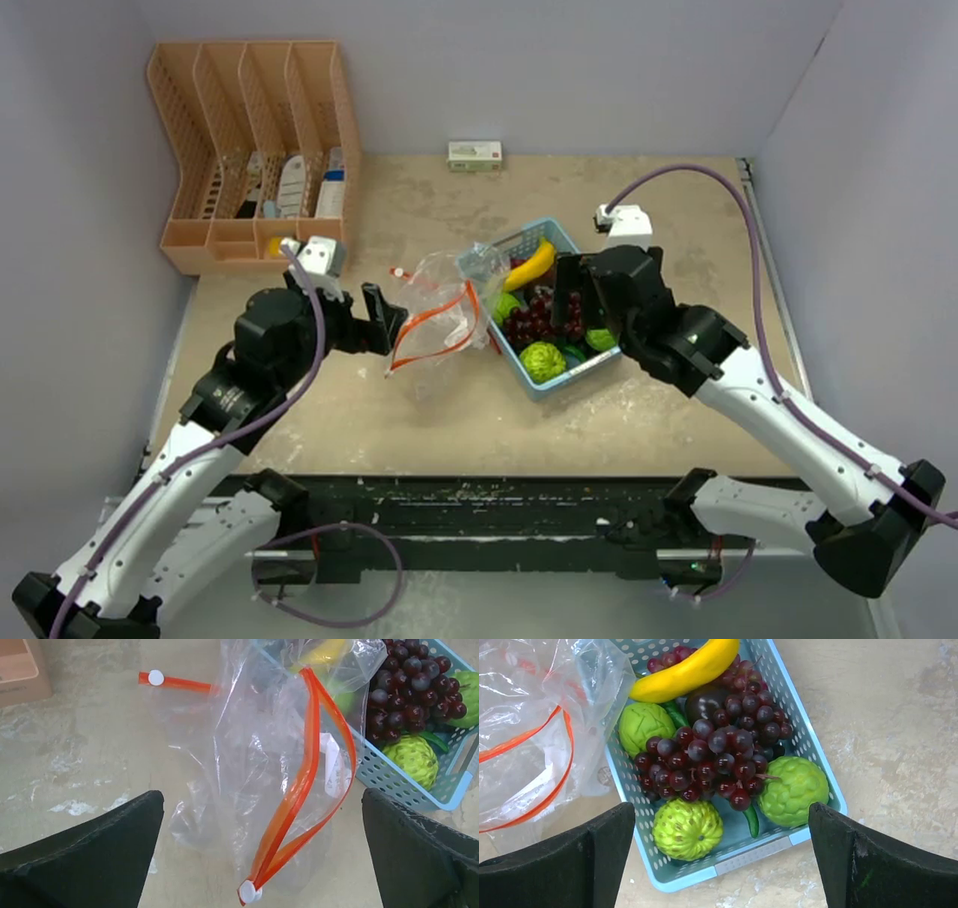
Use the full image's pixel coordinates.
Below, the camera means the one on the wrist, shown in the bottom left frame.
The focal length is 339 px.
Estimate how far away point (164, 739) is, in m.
0.39
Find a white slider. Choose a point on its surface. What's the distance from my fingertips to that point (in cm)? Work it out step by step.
Where the fingertips would meet: at (261, 796), depth: about 14.8 cm
White slider: at (249, 892), depth: about 23.8 cm
Forward = object depth - fingertip depth = 23.8 - 14.8 = 9.0 cm
Right of the fingertips: about -1.4 cm
Down from the fingertips: about 8.4 cm
Distance = sqrt(forward^2 + right^2 + down^2) = sqrt(9.0^2 + (-1.4)^2 + 8.4^2) = 12.4 cm
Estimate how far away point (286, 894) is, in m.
0.36
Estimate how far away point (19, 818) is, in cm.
32.0
